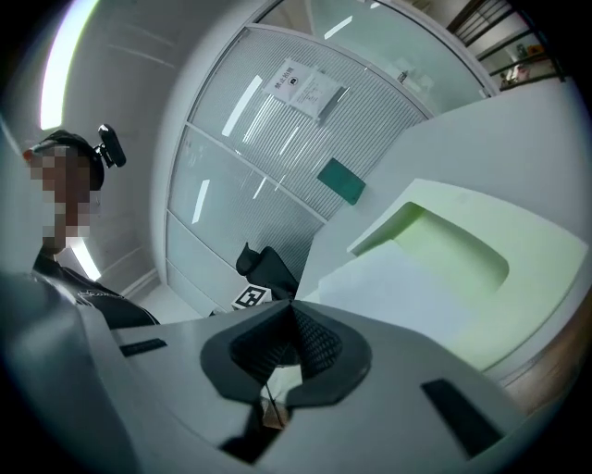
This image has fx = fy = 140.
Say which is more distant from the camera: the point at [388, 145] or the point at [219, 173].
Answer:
The point at [219, 173].
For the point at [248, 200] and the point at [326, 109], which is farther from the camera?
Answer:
The point at [248, 200].
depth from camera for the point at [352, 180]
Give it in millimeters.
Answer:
745 mm.
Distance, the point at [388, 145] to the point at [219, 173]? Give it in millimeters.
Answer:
1377 mm.
